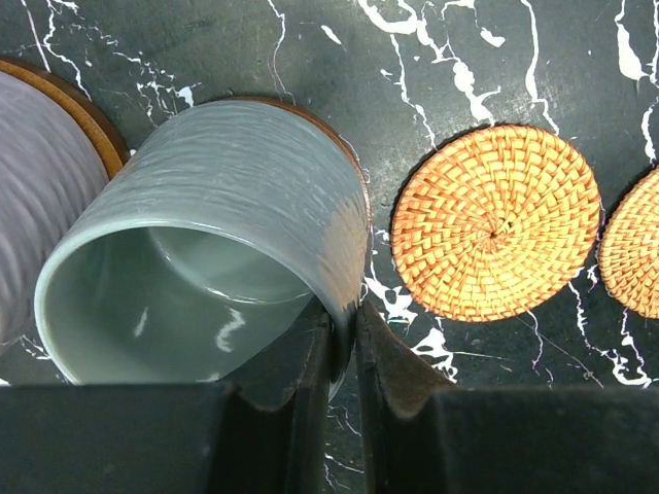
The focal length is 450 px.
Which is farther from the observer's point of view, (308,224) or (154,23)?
(154,23)

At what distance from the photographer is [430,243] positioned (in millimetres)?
224

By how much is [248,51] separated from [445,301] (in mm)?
156

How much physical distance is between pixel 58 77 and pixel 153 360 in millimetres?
127

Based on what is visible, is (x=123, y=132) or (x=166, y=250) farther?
(x=123, y=132)

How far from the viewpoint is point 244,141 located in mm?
129

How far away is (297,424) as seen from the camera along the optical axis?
0.065 metres

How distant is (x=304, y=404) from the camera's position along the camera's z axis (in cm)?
7.2

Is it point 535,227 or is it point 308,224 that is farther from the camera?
point 535,227

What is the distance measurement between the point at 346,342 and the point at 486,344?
165 mm

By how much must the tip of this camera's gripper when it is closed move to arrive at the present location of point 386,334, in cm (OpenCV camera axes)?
(0.9, 0.2, -4.3)

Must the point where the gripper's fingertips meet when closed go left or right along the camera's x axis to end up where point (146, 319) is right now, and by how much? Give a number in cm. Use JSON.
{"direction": "left", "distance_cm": 6.8}

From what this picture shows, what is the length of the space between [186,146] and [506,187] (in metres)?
0.152

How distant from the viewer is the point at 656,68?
0.195m

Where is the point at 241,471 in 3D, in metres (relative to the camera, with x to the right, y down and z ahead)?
(-0.009, 0.023, 0.046)

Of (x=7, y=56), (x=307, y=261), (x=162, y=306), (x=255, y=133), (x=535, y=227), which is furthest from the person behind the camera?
(x=535, y=227)

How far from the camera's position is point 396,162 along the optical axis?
21.1cm

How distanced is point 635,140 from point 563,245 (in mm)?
60

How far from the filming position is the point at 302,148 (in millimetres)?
138

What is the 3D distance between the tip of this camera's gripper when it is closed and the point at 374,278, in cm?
9.1

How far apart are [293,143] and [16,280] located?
0.093 metres

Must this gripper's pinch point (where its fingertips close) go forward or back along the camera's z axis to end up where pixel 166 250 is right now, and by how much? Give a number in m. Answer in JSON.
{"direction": "forward", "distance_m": 0.021}

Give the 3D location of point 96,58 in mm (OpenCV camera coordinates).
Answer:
(-97, -78, 188)

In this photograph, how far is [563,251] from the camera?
228 mm

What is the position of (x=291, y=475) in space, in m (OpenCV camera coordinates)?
(-0.005, 0.032, 0.061)

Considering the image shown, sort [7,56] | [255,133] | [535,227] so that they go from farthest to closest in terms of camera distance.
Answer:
[535,227] → [7,56] → [255,133]

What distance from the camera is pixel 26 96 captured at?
171mm
